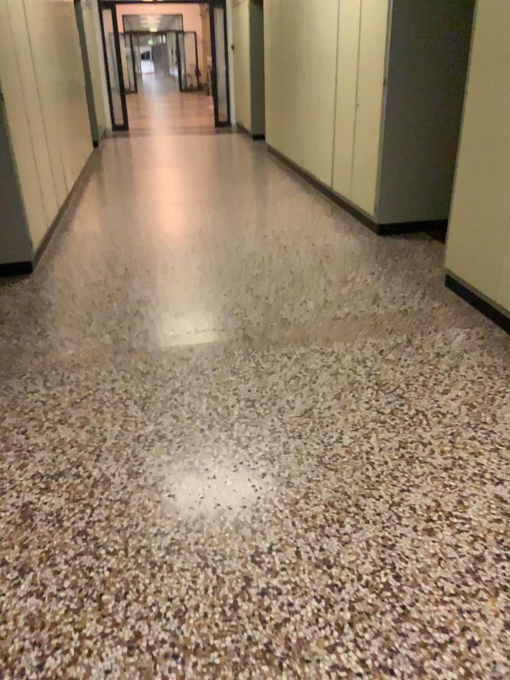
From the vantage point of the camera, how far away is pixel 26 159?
404 centimetres

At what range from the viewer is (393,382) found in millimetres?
2598

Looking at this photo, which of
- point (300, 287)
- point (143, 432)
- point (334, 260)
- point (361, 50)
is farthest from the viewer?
point (361, 50)

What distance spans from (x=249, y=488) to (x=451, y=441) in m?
0.82

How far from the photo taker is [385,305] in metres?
3.39

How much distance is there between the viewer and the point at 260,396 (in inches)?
99.9

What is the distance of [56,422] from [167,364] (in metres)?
0.64

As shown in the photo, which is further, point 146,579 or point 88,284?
point 88,284

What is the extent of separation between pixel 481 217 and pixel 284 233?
190 cm

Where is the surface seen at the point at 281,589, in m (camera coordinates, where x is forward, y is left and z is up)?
(1.61, -0.08, -0.73)

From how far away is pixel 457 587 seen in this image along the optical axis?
160 centimetres

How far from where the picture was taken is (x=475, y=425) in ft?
7.48

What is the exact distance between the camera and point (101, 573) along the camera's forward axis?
5.47 feet

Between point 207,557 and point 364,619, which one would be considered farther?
point 207,557

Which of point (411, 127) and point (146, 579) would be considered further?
point (411, 127)

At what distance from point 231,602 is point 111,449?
2.79 ft

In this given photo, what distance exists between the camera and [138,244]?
4.56 m

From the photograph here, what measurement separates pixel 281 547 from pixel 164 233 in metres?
3.48

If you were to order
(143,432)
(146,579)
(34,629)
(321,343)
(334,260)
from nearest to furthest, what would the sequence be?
(34,629) → (146,579) → (143,432) → (321,343) → (334,260)

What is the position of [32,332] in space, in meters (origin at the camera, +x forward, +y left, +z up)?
(3.16, 1.24, 0.00)

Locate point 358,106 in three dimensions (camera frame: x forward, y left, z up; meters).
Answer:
(4.76, -0.88, 1.90)

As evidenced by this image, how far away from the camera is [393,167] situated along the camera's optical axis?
14.5 ft

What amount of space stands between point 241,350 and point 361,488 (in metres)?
1.14
